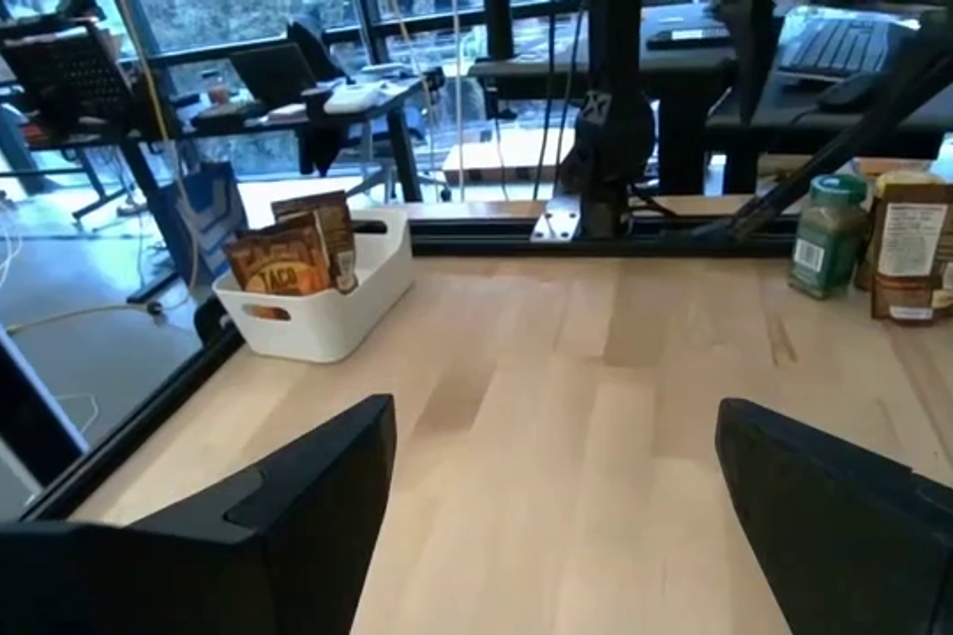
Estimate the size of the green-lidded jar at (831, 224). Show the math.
Real size ~ 11.0 cm
Opposite edges: (814, 295), (844, 175)
Size in the image = sqrt((844 - 814)**2 + (295 - 175)**2) = 124 px
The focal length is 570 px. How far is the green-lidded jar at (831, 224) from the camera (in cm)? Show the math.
Depth = focal length * real size / size in the image = 570 * 11.0 / 124 = 50.6 cm
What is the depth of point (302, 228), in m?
0.541
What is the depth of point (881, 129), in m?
0.514
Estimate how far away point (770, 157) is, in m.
0.839
